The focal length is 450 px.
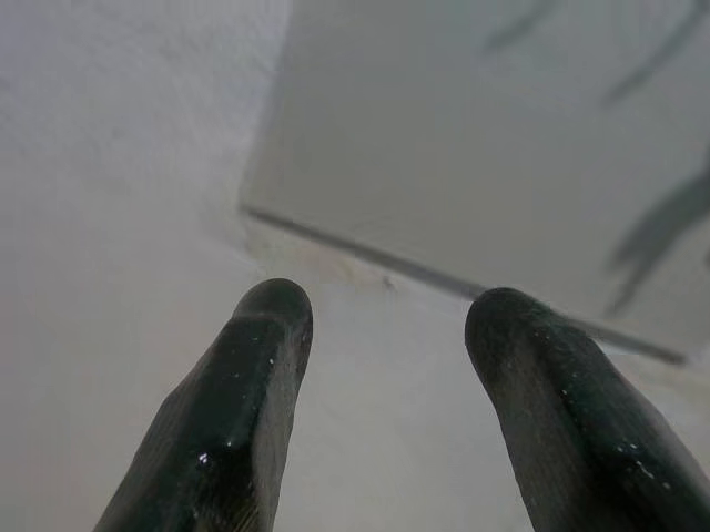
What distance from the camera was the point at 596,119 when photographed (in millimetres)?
206

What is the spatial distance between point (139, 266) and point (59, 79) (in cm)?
9.7

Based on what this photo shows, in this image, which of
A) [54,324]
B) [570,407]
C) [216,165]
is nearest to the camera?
[570,407]

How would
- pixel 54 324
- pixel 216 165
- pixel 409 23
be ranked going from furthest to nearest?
pixel 54 324 → pixel 216 165 → pixel 409 23

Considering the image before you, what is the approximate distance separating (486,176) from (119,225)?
0.189m

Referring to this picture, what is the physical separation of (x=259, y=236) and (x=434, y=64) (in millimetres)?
119

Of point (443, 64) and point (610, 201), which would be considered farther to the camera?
point (610, 201)

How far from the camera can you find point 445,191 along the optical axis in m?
0.223

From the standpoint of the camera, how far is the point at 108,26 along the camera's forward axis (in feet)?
0.637

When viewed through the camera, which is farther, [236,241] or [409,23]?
[236,241]

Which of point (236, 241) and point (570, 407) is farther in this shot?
point (236, 241)

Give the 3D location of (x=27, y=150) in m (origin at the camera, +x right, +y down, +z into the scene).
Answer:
(-0.162, -0.056, 0.218)

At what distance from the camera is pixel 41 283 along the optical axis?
0.822ft

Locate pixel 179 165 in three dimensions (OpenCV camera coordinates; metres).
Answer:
(-0.089, -0.048, 0.221)

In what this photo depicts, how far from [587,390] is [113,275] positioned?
25.1cm

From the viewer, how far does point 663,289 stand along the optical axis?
245 mm

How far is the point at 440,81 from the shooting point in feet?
0.656

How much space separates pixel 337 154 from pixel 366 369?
131 millimetres

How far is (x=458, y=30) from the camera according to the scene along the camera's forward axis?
0.625 feet

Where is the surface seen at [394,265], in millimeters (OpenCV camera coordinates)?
(18, 1, 242)

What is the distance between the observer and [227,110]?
8.22 inches

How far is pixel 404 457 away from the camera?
306 mm

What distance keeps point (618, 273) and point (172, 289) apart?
0.244 metres
